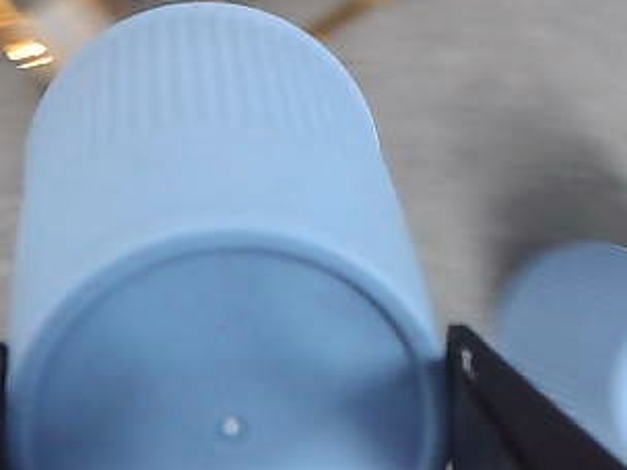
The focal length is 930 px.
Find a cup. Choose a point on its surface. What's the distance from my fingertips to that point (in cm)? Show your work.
Where the fingertips would meet: at (237, 370), depth ~ 12.3 cm
Cup: at (229, 427), depth ~ 12.0 cm
Ahead = object depth - fingertip depth = 12.0 - 12.3 = -0.3 cm
Right of the fingertips ~ -0.1 cm
Down from the fingertips ~ 0.7 cm
Straight-line distance = sqrt(ahead**2 + right**2 + down**2) = sqrt((-0.3)**2 + (-0.1)**2 + 0.7**2) = 0.8 cm
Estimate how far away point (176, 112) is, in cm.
13.7
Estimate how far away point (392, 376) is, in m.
0.119
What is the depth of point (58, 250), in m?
0.120
